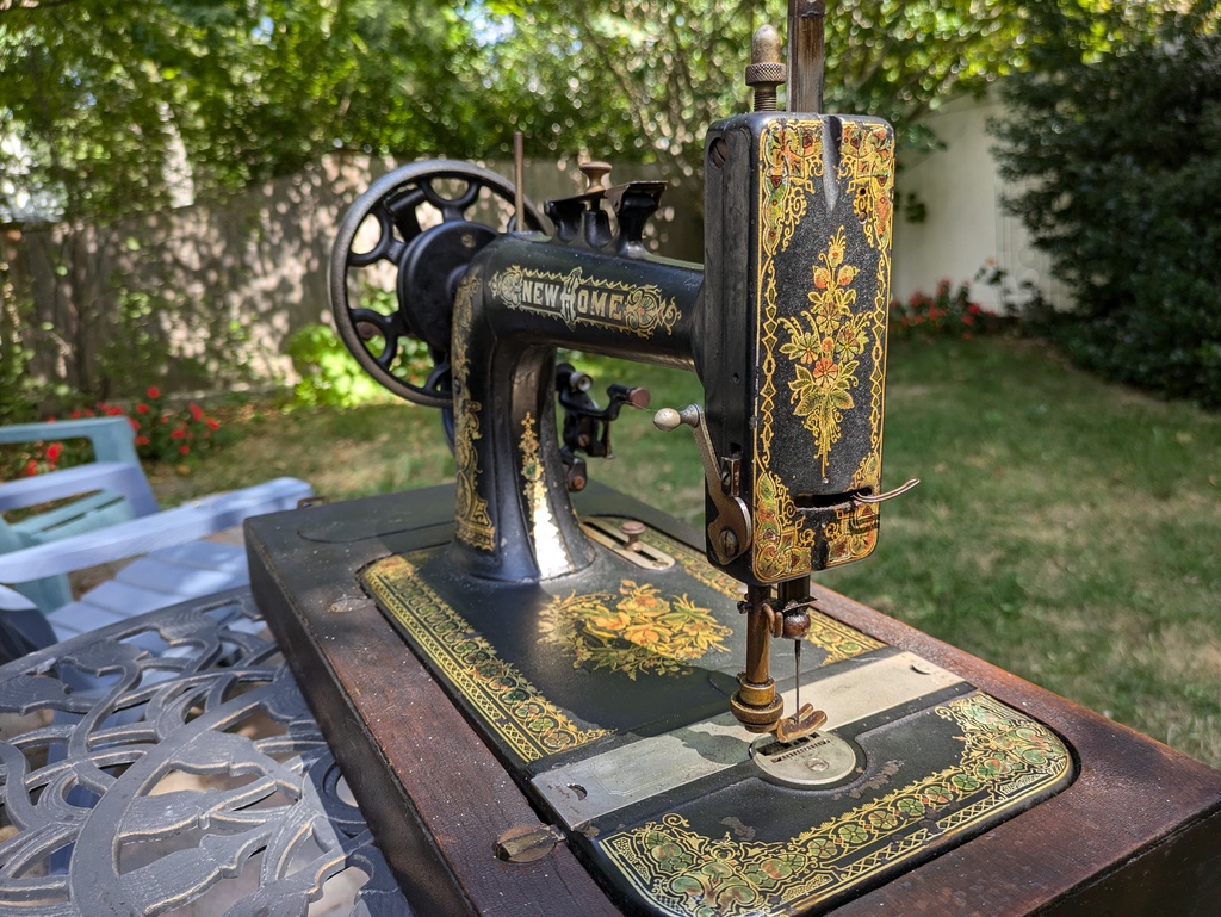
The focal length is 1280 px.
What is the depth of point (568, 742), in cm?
43.3
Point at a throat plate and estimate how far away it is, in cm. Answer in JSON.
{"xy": [805, 758], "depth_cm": 41.2}
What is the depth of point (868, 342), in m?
0.396
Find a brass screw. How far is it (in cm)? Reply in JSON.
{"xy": [766, 67], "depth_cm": 36.6}
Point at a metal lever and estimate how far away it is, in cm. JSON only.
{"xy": [725, 505], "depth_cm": 40.0}
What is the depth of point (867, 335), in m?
0.395
